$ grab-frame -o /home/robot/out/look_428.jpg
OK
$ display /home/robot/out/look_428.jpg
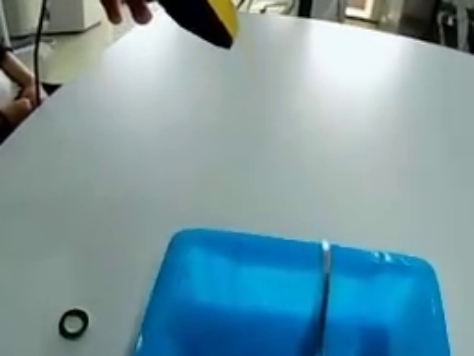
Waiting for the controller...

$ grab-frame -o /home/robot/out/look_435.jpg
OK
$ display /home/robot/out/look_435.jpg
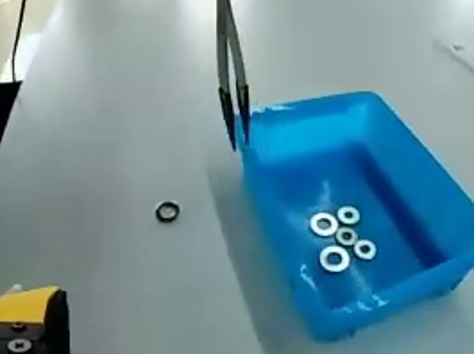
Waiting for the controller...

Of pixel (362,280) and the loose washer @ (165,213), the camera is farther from the loose washer @ (165,213).
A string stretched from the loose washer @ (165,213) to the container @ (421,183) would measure 18.6 cm.
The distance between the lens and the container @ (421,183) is 24.4 cm.
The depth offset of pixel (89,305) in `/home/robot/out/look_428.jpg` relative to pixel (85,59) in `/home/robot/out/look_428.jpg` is -231.8 cm.
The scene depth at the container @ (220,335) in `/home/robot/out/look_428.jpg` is 18.8 cm.
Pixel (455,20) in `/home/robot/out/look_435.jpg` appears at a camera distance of 52.9 cm.
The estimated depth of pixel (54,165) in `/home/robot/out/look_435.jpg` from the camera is 31.7 cm.
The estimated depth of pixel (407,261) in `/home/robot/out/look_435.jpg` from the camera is 23.4 cm.
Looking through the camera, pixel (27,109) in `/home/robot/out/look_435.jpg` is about 38.1 cm away.
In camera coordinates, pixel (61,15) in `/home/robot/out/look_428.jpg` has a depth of 301.5 cm.
